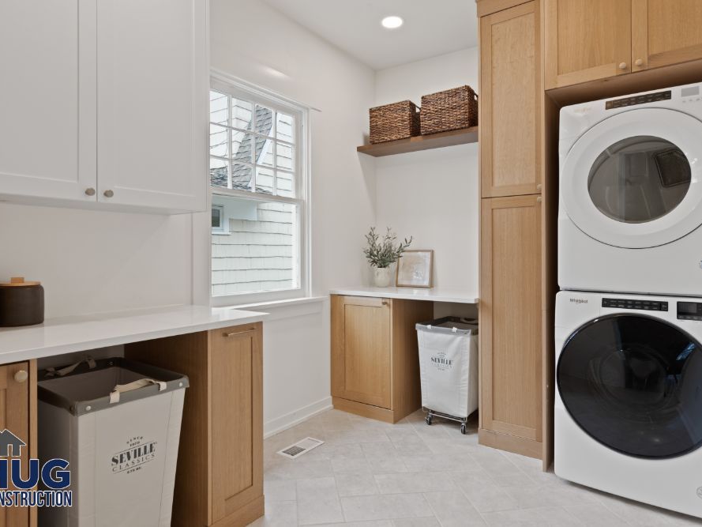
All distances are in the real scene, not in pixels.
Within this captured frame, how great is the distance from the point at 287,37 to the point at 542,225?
2.01 metres

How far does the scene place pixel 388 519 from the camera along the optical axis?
6.31 ft

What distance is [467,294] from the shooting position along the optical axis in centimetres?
304

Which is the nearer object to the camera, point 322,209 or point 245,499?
point 245,499

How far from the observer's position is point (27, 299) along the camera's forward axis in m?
1.58

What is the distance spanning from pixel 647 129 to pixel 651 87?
0.38 m

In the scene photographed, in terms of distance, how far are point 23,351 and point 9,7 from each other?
107 centimetres

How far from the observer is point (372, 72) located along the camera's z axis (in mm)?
3822

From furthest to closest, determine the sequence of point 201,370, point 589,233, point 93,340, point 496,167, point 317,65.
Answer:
point 317,65
point 496,167
point 589,233
point 201,370
point 93,340

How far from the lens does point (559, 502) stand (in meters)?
2.03

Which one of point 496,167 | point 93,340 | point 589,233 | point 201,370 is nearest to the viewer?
point 93,340

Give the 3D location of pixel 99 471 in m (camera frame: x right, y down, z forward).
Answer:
(-0.79, 0.65, 1.43)

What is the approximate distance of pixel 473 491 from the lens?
213cm

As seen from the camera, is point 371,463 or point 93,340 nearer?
point 93,340

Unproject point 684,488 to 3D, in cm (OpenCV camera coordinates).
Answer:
(137, 92, 187)

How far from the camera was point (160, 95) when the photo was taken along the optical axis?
1851 mm

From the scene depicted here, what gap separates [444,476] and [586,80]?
2.03m

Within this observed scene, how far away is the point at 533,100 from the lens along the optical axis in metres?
2.44

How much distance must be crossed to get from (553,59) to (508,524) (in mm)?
2114

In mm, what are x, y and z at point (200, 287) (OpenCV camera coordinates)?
(-789, 124, 2390)

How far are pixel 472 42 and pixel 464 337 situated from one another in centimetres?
215

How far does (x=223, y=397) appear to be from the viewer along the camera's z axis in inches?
70.3

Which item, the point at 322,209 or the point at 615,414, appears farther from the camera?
the point at 322,209
